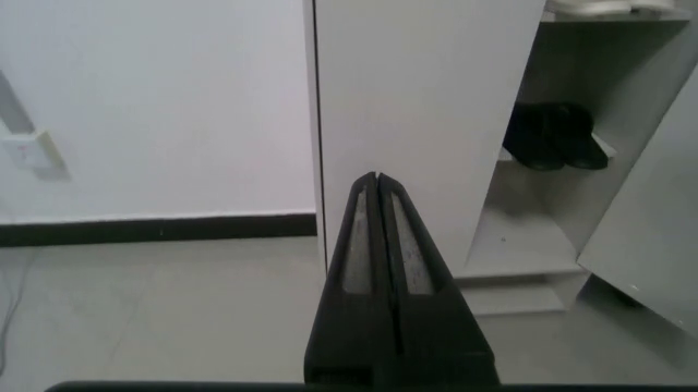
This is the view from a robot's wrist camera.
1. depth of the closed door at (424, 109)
From where the picture was taken, the closed door at (424, 109) is about 16.5 in away.
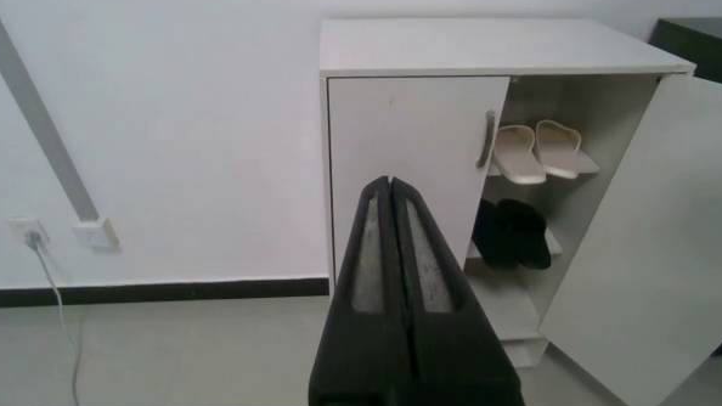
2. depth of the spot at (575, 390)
From where the picture was taken, the spot at (575, 390) is about 37.4 in away.
